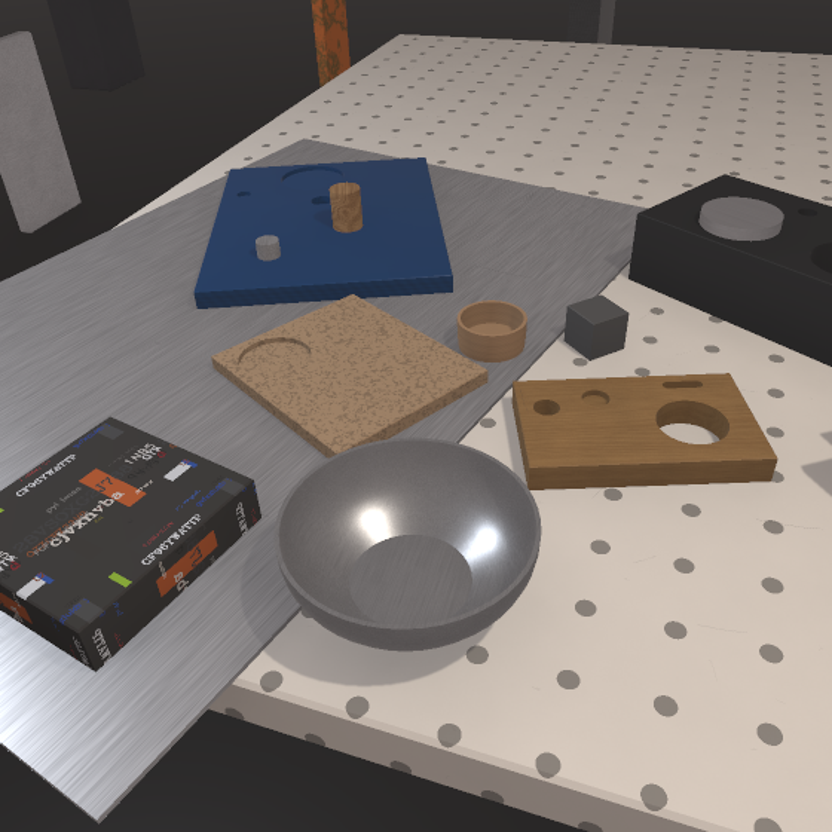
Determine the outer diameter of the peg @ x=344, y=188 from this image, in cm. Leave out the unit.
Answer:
2.1
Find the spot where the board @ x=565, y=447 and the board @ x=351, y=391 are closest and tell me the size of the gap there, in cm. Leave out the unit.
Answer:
2.0
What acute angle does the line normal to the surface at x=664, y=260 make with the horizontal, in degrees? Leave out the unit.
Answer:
0
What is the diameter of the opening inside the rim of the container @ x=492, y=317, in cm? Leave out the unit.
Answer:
3.6
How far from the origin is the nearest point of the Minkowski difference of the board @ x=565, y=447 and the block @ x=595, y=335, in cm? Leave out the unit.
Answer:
3.6
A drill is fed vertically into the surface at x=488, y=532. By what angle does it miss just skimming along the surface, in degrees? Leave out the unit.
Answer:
52
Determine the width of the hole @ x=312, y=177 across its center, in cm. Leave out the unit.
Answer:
5.1
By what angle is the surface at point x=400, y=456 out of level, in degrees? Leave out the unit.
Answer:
79
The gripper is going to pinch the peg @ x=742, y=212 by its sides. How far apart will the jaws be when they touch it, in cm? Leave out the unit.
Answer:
4.7
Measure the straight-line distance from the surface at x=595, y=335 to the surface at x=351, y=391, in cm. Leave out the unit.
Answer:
13.9
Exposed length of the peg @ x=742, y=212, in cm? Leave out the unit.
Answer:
0.7
